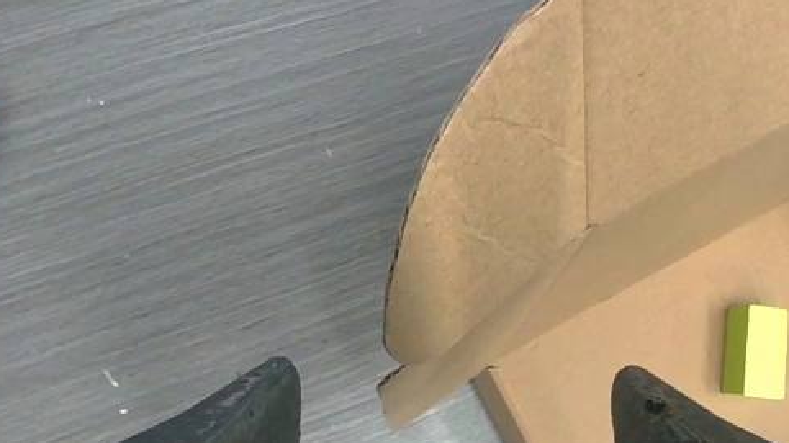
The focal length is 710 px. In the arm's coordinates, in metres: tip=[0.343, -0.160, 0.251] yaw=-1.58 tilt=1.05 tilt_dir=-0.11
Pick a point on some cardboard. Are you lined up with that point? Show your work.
Cardboard: at (675, 172)
Where the gripper would land if lowered vertically: (389, 393)
Error right in the image ≈ 0.040 m
Error up in the image ≈ 0.037 m
Image right, in the arm's axes = (cos(yaw), sin(yaw)) = (cos(-1.58), sin(-1.58)) = (-0.009, -1.000)
Image up, in the arm's axes = (-sin(yaw), cos(yaw)) = (1.000, -0.009)
Move = error right · image right + error up · image up = 0.040 · (-0.009, -1.000) + 0.037 · (1.000, -0.009) = (0.037, -0.040) m
Goal = tip + move = (0.343, -0.160) + (0.037, -0.040) = (0.380, -0.200) m
Length of the move = √(0.037² + (-0.040)²) = 0.054 m
Lined up (within 0.02 m)? 0.054 ≥ 0.02, so no
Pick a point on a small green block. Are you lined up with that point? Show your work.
Small green block: at (757, 322)
Where the gripper would land if lowered vertically: (389, 393)
Error right in the image ≈ 0.198 m
Error up in the image ≈ 0.038 m
Image right, in the arm's axes = (cos(yaw), sin(yaw)) = (cos(-1.58), sin(-1.58)) = (-0.009, -1.000)
Image up, in the arm's axes = (-sin(yaw), cos(yaw)) = (1.000, -0.009)
Move = error right · image right + error up · image up = 0.198 · (-0.009, -1.000) + 0.038 · (1.000, -0.009) = (0.036, -0.198) m
Goal = tip + move = (0.343, -0.160) + (0.036, -0.198) = (0.379, -0.358) m
Length of the move = √(0.036² + (-0.198)²) = 0.201 m
Lined up (within 0.02 m)? 0.201 ≥ 0.02, so no
